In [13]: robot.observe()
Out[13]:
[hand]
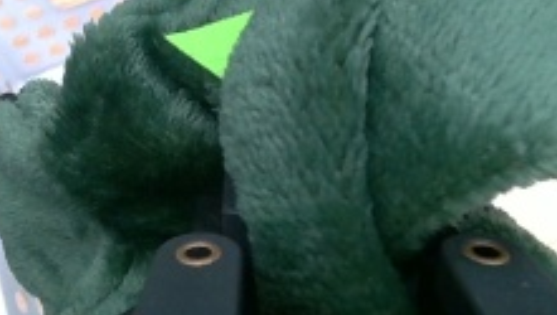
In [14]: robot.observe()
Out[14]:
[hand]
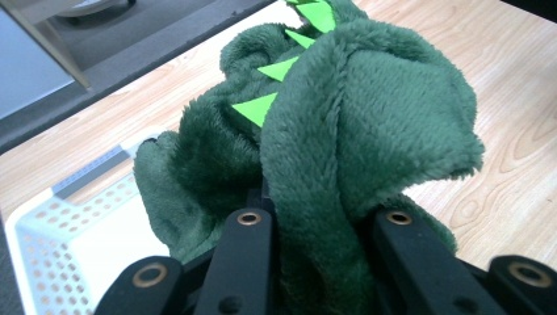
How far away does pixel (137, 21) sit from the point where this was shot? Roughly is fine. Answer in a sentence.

The depth is 1515 millimeters.

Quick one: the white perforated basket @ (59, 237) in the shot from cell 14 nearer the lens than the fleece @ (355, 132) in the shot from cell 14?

No

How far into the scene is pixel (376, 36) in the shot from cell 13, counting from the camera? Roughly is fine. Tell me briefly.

Looks like 76 millimeters.

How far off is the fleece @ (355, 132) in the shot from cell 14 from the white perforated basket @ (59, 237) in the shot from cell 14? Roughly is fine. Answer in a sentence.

They're about 371 millimeters apart.

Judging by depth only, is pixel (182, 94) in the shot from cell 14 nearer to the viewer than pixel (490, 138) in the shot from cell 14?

No

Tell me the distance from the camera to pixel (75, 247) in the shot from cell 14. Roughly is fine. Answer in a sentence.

It's roughly 328 millimeters from the lens.

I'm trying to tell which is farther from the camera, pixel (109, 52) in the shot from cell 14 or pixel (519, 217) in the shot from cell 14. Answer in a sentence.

Pixel (109, 52) in the shot from cell 14 is farther.

